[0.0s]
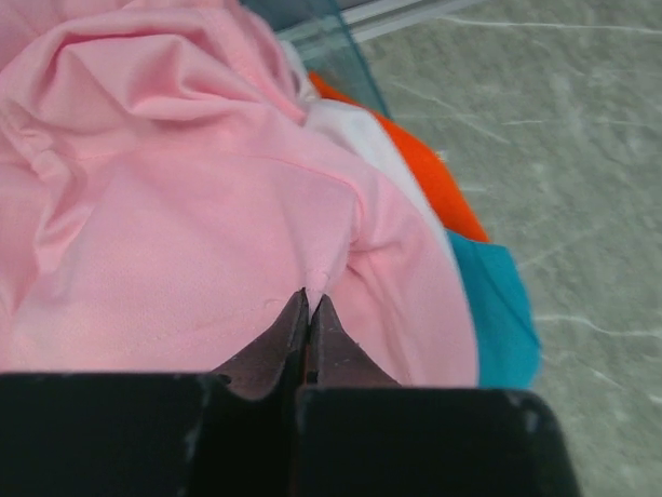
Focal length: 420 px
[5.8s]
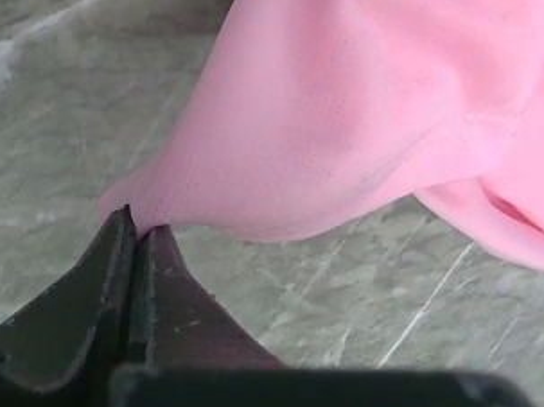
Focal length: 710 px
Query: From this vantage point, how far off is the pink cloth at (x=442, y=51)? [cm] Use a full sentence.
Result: From where the picture was taken, the pink cloth at (x=442, y=51) is about 19.5 cm away.
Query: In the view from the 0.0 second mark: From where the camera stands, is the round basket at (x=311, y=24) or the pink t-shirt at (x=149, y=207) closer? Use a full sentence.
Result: The round basket at (x=311, y=24) and the pink t-shirt at (x=149, y=207) differ in depth, and the closer of them is the pink t-shirt.
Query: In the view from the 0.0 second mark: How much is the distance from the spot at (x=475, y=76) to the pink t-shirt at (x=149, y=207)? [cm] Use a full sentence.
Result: The distance of the spot at (x=475, y=76) from the pink t-shirt at (x=149, y=207) is about 24.7 cm.
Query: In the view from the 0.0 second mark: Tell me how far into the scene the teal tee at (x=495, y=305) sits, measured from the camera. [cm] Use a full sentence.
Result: Along the camera's viewing axis, the teal tee at (x=495, y=305) is 17.6 cm out.
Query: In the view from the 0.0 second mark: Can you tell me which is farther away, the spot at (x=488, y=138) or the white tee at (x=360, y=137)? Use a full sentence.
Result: Checking the spot at (x=488, y=138) against the white tee at (x=360, y=137), the farther from the camera turns out to be the spot at (x=488, y=138).
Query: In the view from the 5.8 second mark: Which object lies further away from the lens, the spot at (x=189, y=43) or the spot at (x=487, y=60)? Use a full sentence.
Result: Given the spot at (x=189, y=43) and the spot at (x=487, y=60), the farther one from the lens is the spot at (x=189, y=43).
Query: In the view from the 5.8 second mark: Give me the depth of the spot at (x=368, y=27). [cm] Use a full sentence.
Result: From the lens, the spot at (x=368, y=27) is about 18.0 cm away.
